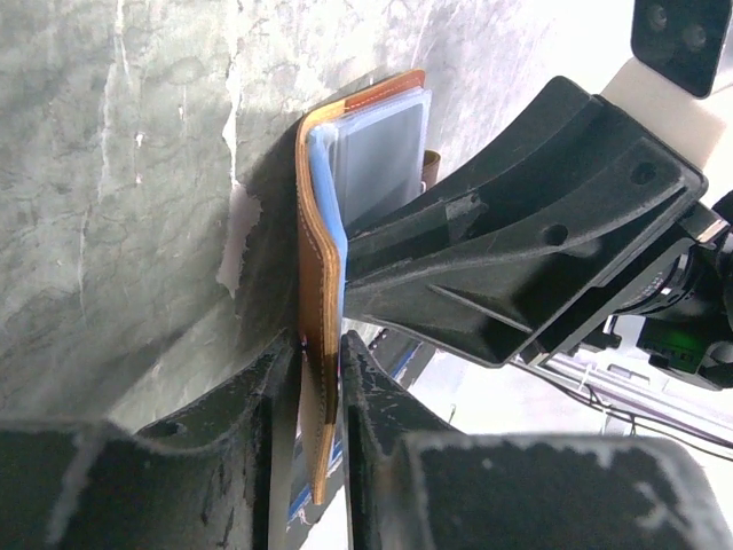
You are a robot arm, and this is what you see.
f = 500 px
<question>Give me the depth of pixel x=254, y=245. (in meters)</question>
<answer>Approximately 0.163 meters.</answer>
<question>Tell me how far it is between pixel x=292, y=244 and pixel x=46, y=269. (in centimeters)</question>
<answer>Around 9.7 centimeters.</answer>
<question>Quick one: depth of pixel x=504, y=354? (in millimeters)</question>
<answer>I'd say 208 millimeters.</answer>
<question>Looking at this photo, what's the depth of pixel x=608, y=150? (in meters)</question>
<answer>About 0.190 meters.</answer>
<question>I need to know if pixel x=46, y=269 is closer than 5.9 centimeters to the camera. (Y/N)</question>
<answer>N</answer>
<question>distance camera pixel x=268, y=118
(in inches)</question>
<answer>Its depth is about 5.8 inches.</answer>
